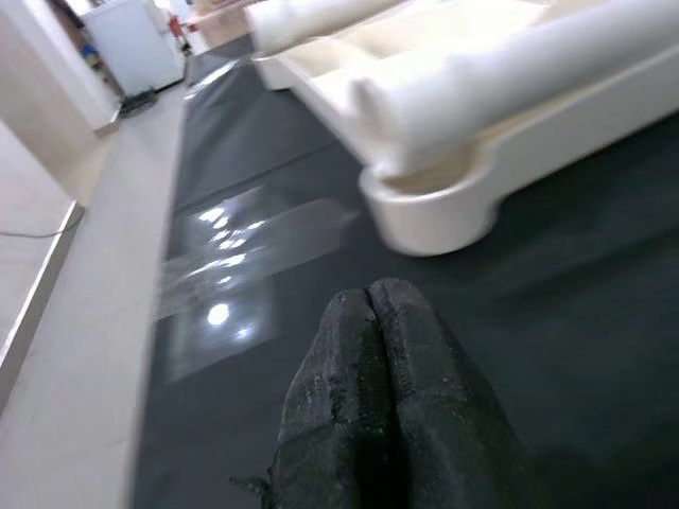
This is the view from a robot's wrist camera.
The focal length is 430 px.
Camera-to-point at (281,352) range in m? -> 0.194
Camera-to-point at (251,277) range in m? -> 0.242
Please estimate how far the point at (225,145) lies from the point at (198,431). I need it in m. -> 0.290
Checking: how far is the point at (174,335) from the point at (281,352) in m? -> 0.068
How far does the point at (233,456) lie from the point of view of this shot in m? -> 0.162
